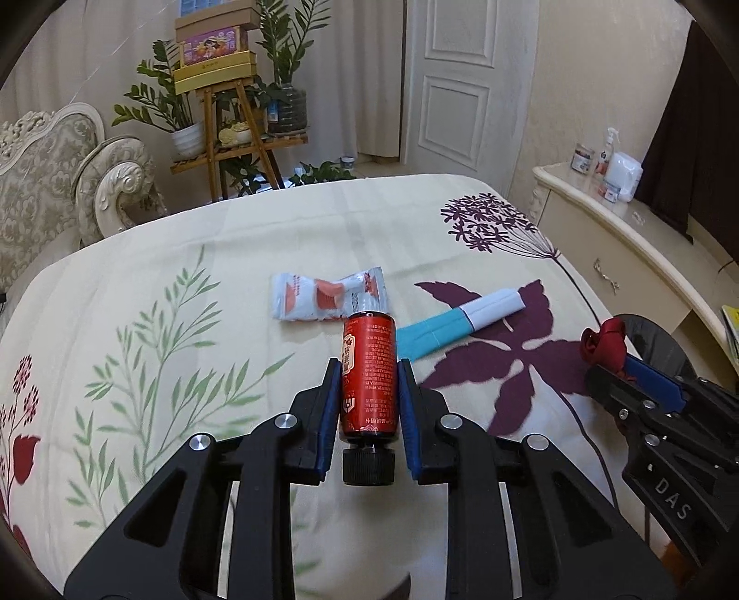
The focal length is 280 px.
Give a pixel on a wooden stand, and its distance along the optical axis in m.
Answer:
(231, 143), 0.880 m

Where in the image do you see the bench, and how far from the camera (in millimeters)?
(287, 240), 236 millimeters

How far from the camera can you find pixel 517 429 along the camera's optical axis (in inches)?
4.96

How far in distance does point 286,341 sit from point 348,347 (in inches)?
2.67

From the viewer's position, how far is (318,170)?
1.164m

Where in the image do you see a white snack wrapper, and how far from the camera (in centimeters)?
(324, 298), 16.8 centimeters

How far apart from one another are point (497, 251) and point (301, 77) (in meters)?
1.677

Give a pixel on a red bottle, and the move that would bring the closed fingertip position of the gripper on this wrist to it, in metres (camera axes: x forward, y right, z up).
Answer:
(368,374), offset (-0.026, -0.001, 0.006)

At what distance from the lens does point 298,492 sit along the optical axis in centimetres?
10.7

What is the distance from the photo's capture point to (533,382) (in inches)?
5.71

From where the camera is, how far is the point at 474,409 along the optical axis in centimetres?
13.7

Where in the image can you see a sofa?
(51, 185)

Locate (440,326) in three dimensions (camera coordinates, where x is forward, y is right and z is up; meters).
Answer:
(0.168, 0.042, -0.017)

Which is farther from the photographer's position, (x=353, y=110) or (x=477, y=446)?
(x=353, y=110)

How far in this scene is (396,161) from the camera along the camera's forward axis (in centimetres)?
198.1

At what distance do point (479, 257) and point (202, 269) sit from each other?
233mm

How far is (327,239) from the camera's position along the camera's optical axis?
0.772 ft

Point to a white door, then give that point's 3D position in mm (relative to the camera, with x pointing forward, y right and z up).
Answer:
(467, 79), at (1183, 541, 1229)

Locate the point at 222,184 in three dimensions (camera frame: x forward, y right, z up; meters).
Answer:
(0.984, -0.605, 0.461)

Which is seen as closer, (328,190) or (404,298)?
(404,298)

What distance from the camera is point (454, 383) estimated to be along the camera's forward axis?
14.8 cm

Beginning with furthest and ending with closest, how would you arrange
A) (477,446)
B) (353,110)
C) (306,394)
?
(353,110)
(306,394)
(477,446)

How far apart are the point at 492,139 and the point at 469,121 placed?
7.40 inches
